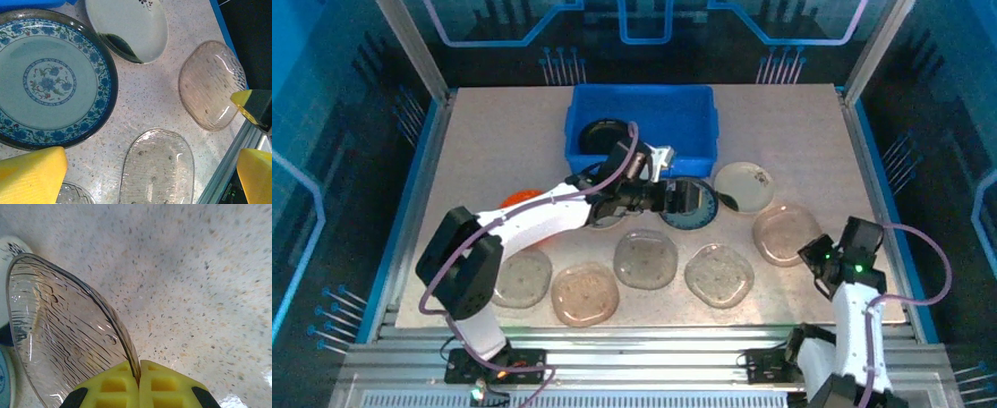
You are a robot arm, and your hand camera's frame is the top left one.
Prompt: How far ahead of your fingertips is the cream plate at (128, 18), counting only the way the gripper faces?
Response: ~24.8 cm.

Prompt: Say how far the tool tip is from the blue-patterned plate at (47, 76).
Response: ~16.4 cm.

Prompt: Gripper-to-cream plate at (128, 18) alignment offset, please.
Response: Left by 3.9 cm, then up by 4.2 cm.

